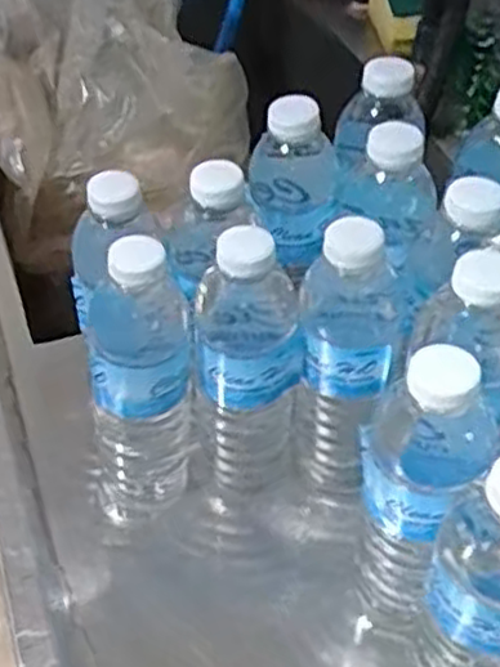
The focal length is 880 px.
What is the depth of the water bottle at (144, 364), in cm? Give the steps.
Endpoints: (128, 235), (155, 516)
Physical span ≈ 17.5 cm
Span in the image = √((155 − 128)² + (516 − 235)²) = 282 px
Distance = focal length × physical span ÷ span in the image = 880 × 17.5 ÷ 282 = 54.6 cm
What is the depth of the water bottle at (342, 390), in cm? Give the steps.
Endpoints: (356, 216), (346, 528)
Physical span ≈ 18.8 cm
Span in the image = √((356 − 346)² + (528 − 216)²) = 312 px
Distance = focal length × physical span ÷ span in the image = 880 × 18.8 ÷ 312 = 53.0 cm
